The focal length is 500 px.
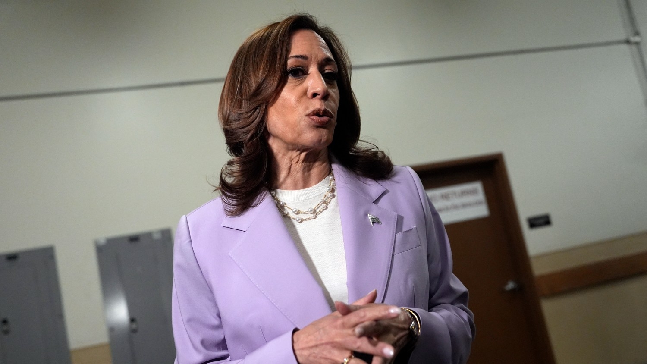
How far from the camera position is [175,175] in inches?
152

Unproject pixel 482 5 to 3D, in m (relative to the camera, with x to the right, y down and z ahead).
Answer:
(1.55, -1.72, 4.83)

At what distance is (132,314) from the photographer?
3648 millimetres

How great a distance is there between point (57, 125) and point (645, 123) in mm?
5443

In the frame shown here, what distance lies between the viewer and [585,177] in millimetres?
4809

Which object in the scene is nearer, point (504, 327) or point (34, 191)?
point (34, 191)

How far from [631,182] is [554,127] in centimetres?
98

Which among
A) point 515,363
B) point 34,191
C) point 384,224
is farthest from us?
point 515,363

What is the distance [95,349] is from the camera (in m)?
3.55

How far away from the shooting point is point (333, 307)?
1139 millimetres

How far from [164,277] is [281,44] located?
295 cm

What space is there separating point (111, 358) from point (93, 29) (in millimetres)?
2515

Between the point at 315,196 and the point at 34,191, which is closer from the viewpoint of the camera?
the point at 315,196

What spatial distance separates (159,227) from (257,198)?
9.07 feet

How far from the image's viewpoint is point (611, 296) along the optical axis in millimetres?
4664

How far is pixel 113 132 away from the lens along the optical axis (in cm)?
381

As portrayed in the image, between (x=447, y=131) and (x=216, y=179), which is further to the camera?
(x=447, y=131)

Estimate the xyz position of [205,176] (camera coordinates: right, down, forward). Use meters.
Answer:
(-0.93, -0.05, 3.90)

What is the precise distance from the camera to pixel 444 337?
43.8 inches

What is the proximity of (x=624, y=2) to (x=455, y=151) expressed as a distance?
8.39 ft

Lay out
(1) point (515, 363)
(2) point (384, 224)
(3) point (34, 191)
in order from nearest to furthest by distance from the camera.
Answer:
(2) point (384, 224) < (3) point (34, 191) < (1) point (515, 363)

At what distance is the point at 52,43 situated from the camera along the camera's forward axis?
12.6 ft

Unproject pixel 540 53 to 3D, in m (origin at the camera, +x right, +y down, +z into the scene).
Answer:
(2.14, -1.27, 4.89)
